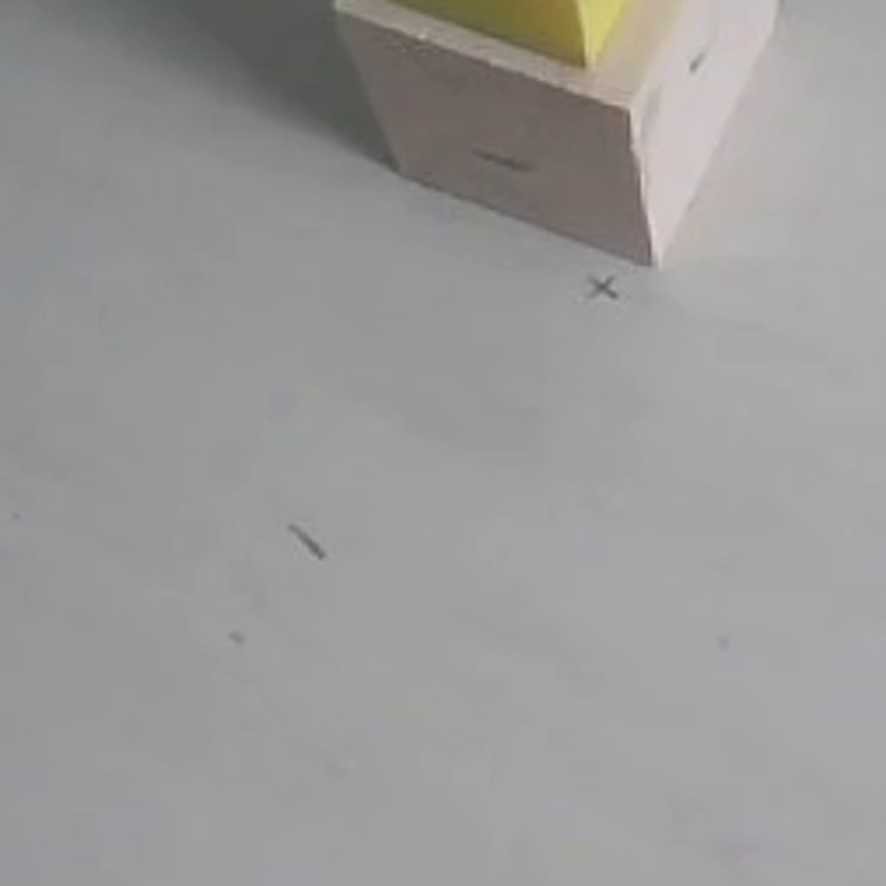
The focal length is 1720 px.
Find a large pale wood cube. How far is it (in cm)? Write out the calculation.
Location: (597, 152)
Endpoints: (395, 154), (762, 49)
Span in pixels = sqrt((762 - 395)^2 + (154 - 49)^2) = 382 px
Actual span: about 10.2 cm
Distance = focal length * actual span / span in pixels = 1720 * 10.2 / 382 = 45.9 cm
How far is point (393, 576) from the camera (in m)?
0.47
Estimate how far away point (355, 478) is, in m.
0.47
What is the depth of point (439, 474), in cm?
46.9
